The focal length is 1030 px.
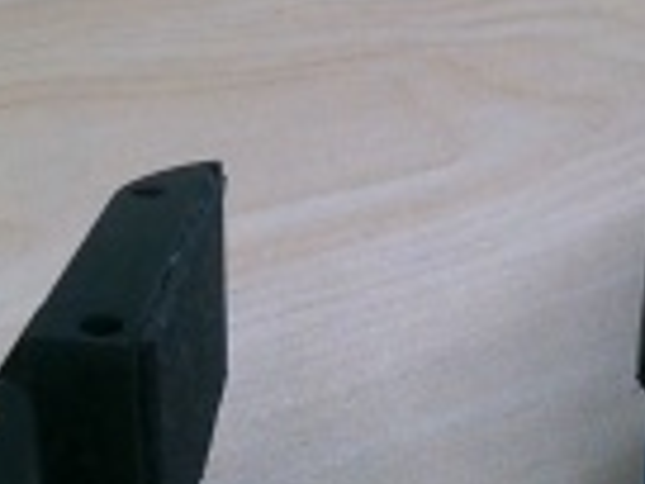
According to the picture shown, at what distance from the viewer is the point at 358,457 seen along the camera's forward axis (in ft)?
0.48

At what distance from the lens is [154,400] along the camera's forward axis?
8.0cm

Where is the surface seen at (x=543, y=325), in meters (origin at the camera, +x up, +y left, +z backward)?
(-0.013, -0.035, -0.163)

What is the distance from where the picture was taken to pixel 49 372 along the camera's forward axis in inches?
3.07

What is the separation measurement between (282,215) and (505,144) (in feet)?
0.14

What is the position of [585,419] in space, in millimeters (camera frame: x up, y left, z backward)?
(-27, -40, -154)

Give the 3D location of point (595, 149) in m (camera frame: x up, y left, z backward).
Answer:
(0.017, -0.050, -0.186)

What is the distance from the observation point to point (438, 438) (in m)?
0.15

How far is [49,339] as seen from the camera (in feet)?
0.25

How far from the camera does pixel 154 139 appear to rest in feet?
0.59

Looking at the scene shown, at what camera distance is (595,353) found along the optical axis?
0.16m

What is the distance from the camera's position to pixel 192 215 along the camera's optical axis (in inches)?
3.93

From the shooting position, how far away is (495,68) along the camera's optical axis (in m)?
0.20
